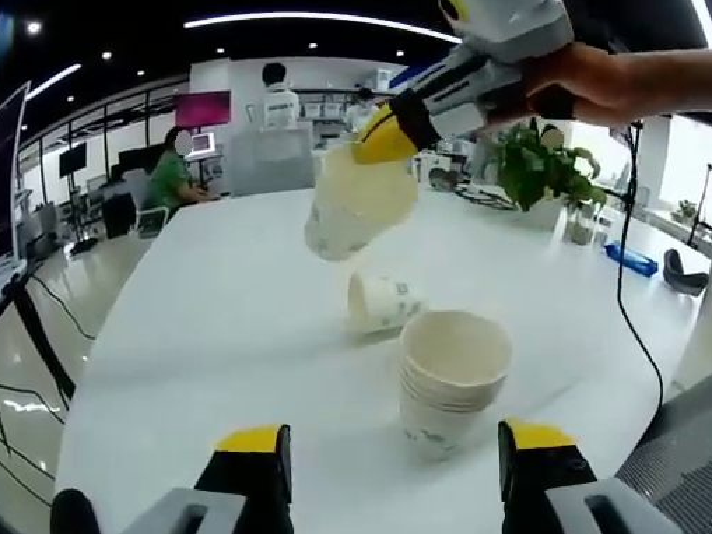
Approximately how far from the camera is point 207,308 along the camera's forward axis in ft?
1.32

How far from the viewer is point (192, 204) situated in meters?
2.00

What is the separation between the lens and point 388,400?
0.26 metres

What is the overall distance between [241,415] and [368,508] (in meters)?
0.14

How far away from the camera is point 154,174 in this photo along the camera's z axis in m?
1.74

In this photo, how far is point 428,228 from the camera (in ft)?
2.33

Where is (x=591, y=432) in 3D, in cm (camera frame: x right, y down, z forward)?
(22.7, 16.1, 18.8)

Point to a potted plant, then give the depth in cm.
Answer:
[546,164], 65.2 cm

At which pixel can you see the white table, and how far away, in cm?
(217, 332), 35.3 cm

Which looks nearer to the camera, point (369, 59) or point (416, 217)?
point (416, 217)

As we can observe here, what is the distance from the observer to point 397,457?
20.3cm

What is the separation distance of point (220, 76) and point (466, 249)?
15.445 feet

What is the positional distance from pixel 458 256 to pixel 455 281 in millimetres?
110

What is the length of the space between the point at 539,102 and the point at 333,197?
0.572 feet

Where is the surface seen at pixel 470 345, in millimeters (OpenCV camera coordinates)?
(78, 54, 188)

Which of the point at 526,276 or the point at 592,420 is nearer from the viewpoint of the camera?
the point at 592,420

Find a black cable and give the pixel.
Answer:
[621, 290]

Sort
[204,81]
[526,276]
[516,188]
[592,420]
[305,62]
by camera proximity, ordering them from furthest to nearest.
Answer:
1. [305,62]
2. [204,81]
3. [516,188]
4. [526,276]
5. [592,420]

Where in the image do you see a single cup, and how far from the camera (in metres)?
[382,304], 0.314 metres

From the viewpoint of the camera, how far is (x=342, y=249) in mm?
229

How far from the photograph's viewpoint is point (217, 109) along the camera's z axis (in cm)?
233.9
